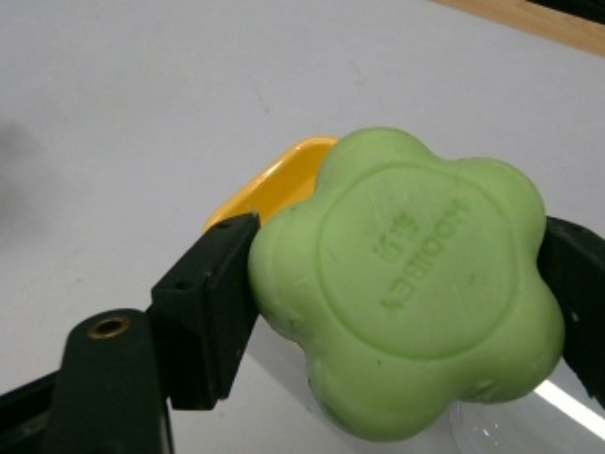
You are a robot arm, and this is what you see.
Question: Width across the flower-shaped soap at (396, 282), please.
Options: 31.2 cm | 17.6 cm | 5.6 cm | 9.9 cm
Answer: 5.6 cm

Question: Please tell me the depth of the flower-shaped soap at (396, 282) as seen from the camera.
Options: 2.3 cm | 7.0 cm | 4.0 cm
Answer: 7.0 cm

